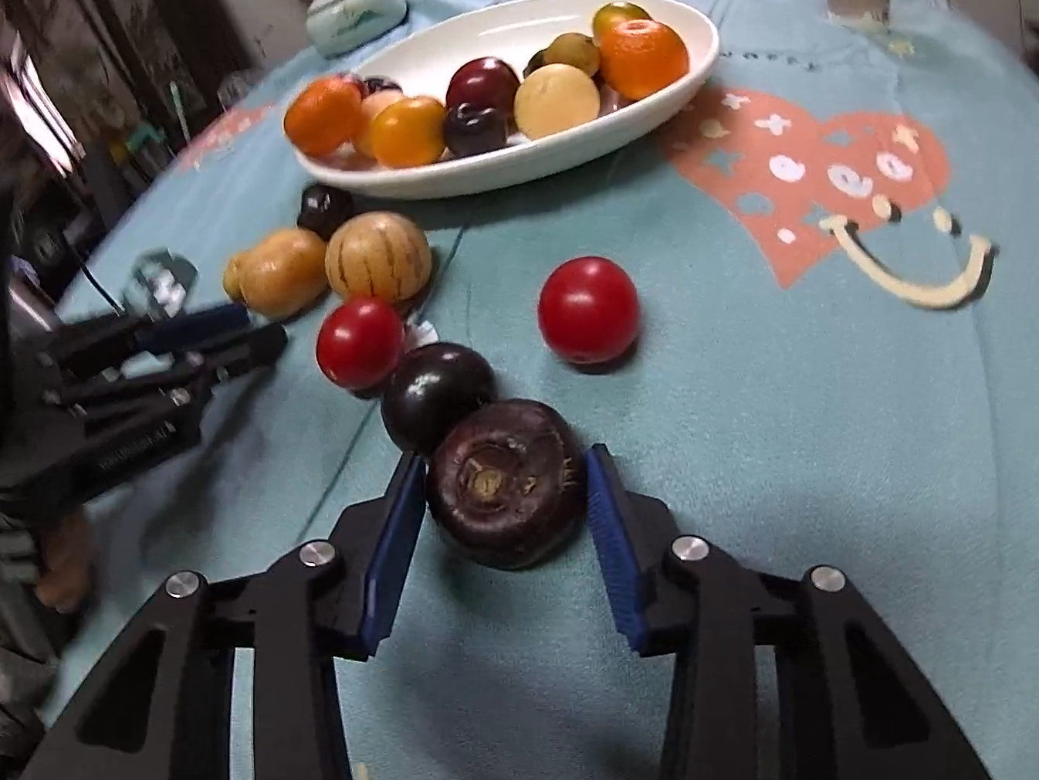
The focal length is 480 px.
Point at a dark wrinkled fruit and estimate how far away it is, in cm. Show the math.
Pixel: (506, 491)
Edge pixels: (443, 531), (575, 439)
Size in pixels = sqrt((575 - 443)^2 + (531 - 439)^2) = 161 px
True size: about 4.0 cm
Depth = focal length * true size / size in pixels = 480 * 4.0 / 161 = 11.9 cm
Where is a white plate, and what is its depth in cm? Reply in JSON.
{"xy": [511, 31], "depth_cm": 31.2}
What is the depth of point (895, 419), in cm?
10.0
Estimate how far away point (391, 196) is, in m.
0.20
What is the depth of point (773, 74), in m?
0.21
